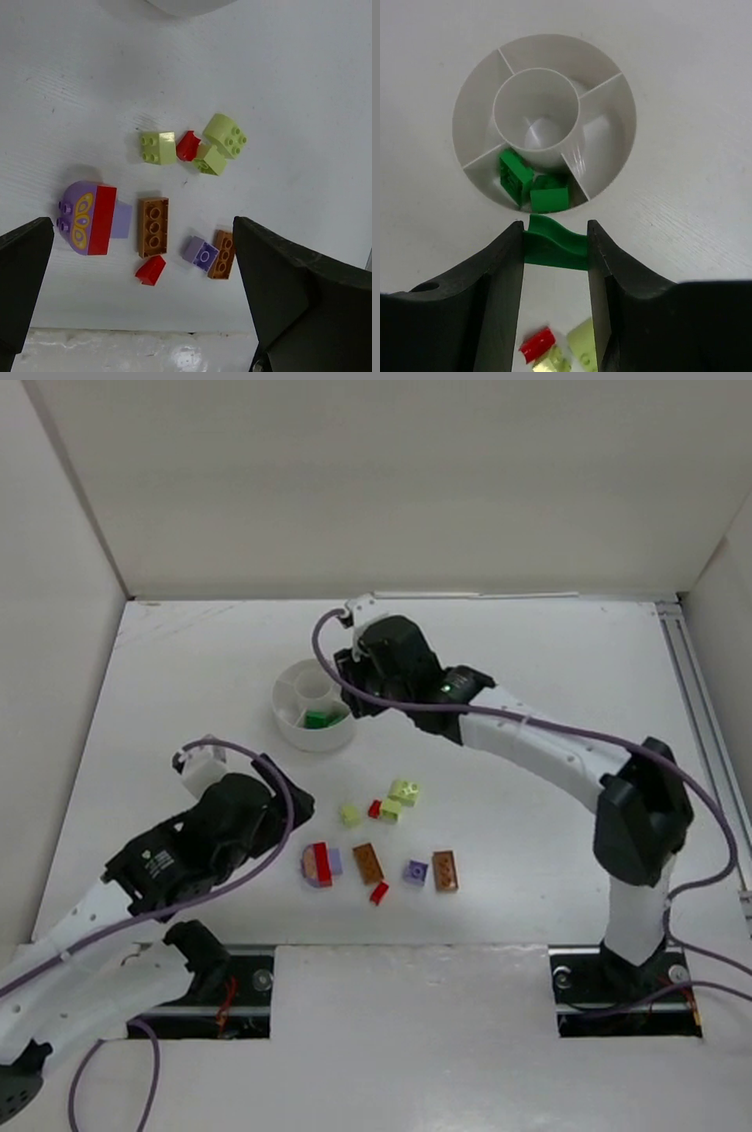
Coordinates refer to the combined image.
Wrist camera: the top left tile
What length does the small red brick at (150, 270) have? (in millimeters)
Roughly 35 mm.
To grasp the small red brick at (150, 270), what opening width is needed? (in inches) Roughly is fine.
Roughly 1 in.
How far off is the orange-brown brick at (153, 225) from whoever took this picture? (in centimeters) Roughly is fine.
Roughly 33 cm.
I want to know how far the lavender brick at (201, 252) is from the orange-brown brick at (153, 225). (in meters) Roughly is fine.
Roughly 0.07 m.
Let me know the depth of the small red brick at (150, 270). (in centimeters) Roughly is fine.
Roughly 33 cm.
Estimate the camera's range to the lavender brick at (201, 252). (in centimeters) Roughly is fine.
Roughly 36 cm.
